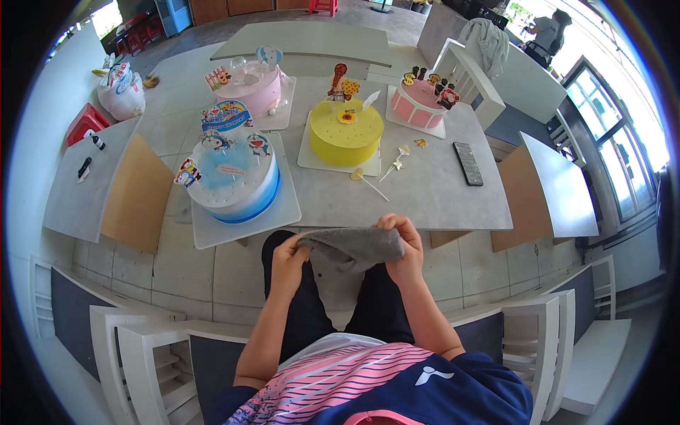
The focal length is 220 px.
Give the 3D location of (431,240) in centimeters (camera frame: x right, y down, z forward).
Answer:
(44.3, 9.9, 100.0)

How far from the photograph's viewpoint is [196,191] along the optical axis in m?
0.364

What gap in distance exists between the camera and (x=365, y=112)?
49.8 cm

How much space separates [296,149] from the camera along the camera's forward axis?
538mm

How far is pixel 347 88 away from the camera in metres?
0.460

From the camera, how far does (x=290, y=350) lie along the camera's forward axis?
0.405m

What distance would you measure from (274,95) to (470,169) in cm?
62.5

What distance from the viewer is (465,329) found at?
0.646 metres

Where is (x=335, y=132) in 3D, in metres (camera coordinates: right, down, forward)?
(-0.012, -0.199, 0.470)

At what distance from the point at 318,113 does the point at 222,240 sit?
0.373 metres

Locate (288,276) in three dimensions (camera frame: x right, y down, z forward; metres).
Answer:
(-0.077, 0.085, 0.311)

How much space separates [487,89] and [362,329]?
3.783 feet

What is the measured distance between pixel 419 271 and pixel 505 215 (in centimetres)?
50.6

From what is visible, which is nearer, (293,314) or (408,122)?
(293,314)

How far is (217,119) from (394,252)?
432 millimetres

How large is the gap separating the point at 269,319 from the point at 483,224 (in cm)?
59.4

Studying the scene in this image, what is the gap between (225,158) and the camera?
397 millimetres

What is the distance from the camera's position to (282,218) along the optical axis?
0.473 metres

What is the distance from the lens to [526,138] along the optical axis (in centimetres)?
74.3
